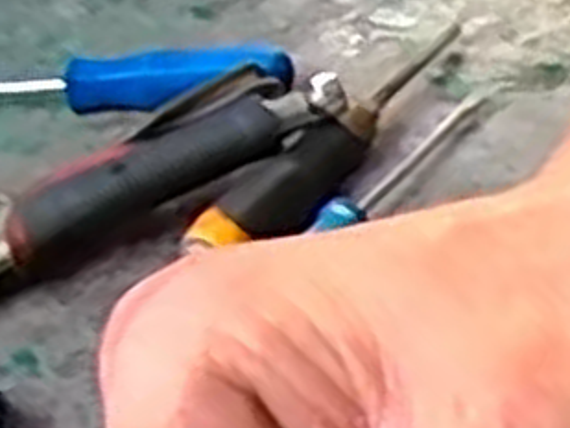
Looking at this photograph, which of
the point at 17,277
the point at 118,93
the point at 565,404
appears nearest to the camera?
the point at 565,404

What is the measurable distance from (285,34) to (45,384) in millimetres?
235

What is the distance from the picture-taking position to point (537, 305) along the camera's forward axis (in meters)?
0.17

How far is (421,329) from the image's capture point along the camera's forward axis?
0.566 feet

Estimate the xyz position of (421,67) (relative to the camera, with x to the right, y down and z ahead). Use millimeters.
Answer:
(60, -64, 646)

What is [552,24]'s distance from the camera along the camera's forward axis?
2.219 feet

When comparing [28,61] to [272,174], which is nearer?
[272,174]

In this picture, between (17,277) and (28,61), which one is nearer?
(17,277)

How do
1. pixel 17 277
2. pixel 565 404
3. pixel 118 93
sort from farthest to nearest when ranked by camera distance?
pixel 118 93, pixel 17 277, pixel 565 404

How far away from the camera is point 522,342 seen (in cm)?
16.7

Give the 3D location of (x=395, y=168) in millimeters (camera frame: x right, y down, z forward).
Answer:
(44, -18, 591)

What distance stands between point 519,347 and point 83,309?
0.39 meters

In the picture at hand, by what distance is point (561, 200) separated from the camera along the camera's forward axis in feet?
0.64

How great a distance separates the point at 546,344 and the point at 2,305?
40.4cm

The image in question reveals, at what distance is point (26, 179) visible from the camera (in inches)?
24.07

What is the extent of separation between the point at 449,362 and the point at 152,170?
40.3 cm

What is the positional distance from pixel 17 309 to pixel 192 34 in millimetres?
210

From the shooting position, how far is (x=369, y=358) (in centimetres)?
17.3

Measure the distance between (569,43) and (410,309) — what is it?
1.670 feet

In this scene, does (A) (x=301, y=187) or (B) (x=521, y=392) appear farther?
(A) (x=301, y=187)

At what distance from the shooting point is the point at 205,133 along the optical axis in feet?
1.88

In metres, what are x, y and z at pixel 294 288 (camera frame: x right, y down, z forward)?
(0.001, 0.009, 0.178)

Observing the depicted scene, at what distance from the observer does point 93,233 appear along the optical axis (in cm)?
55.9
